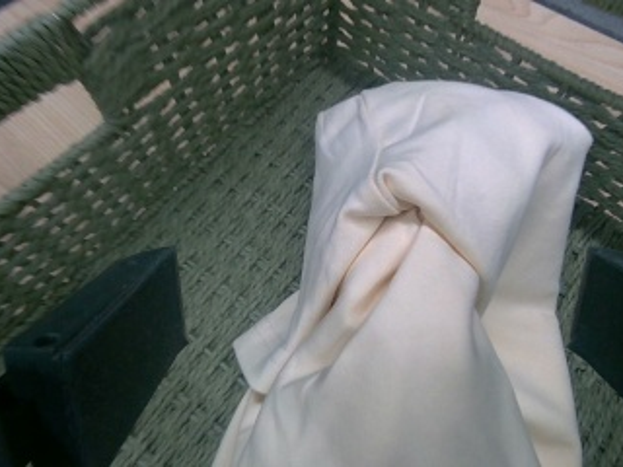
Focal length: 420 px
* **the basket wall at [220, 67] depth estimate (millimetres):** 205
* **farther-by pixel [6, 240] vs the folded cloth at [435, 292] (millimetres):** 52
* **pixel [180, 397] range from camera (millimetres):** 193
